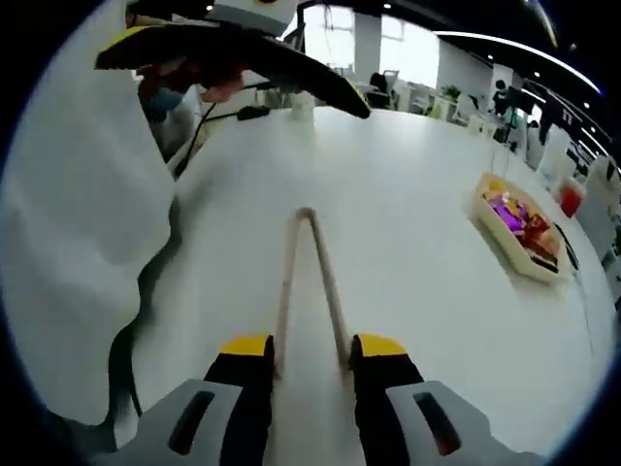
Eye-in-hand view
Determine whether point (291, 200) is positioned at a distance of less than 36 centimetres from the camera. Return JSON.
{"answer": true}
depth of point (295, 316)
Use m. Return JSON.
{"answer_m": 0.133}
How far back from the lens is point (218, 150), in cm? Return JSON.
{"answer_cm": 33.6}
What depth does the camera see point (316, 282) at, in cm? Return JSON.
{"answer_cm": 15.1}
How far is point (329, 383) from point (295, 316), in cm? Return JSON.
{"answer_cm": 5.2}
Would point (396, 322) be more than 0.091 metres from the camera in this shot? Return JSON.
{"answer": true}
